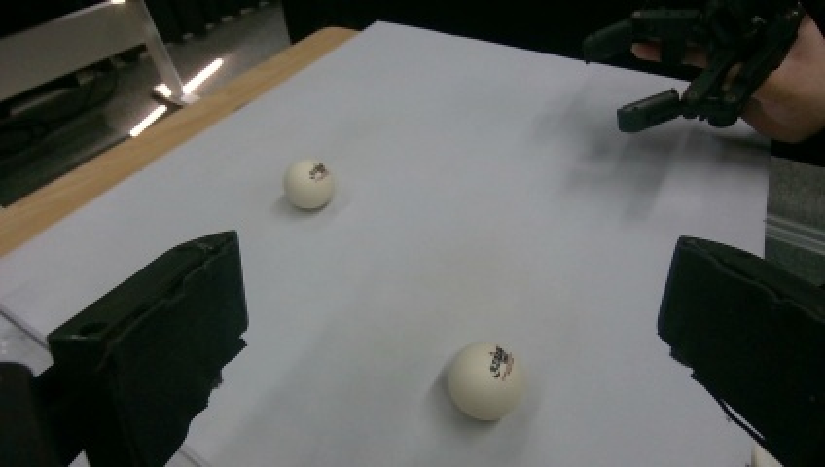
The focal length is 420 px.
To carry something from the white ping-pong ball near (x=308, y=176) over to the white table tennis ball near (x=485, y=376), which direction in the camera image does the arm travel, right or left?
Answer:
right
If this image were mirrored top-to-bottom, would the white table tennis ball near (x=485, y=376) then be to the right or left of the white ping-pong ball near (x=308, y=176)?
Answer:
right
